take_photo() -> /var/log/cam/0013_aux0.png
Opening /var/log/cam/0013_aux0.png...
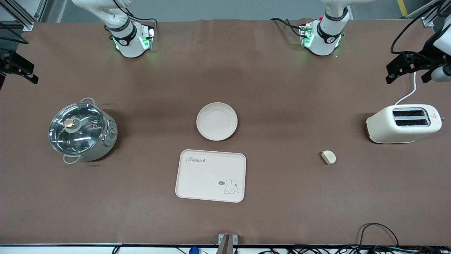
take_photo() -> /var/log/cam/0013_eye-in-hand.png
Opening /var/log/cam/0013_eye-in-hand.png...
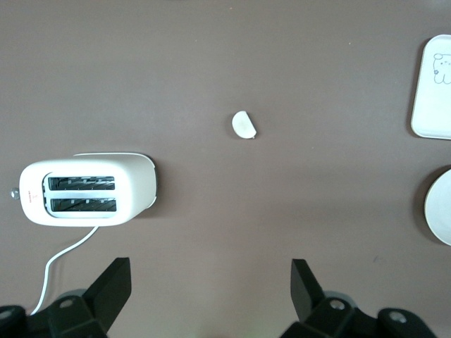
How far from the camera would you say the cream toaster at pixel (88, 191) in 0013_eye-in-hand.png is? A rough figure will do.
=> 532 mm.
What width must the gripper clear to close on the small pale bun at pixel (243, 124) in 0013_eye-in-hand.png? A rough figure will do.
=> 44 mm.
